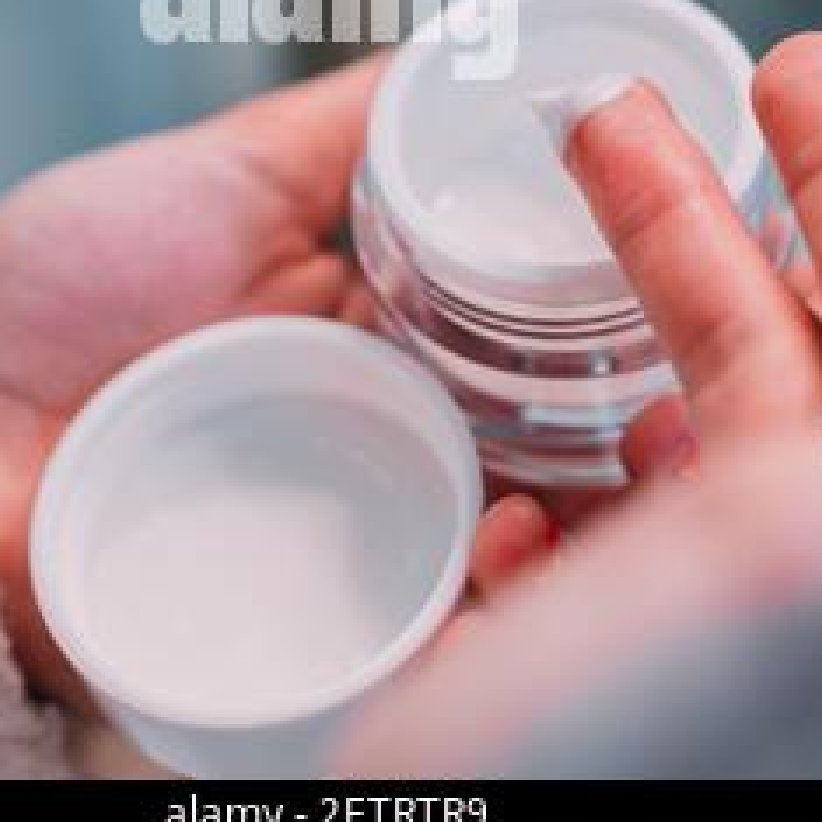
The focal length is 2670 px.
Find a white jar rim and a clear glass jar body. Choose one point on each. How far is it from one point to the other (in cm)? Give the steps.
White jar rim: pixel (466, 106), depth ≈ 38.9 cm
Clear glass jar body: pixel (529, 355), depth ≈ 36.5 cm
Gap across the image ≈ 3.4 cm
Depth gap = 38.9 - 36.5 = 2.4 cm
Total distance = √(gap across the image² + depth gap²) = √(3.4² + 2.4²) = 4.2 cm
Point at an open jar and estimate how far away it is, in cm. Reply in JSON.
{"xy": [533, 229], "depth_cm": 36.9}
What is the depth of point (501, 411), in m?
0.38
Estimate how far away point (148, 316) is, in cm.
41.0
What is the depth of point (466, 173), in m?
0.38
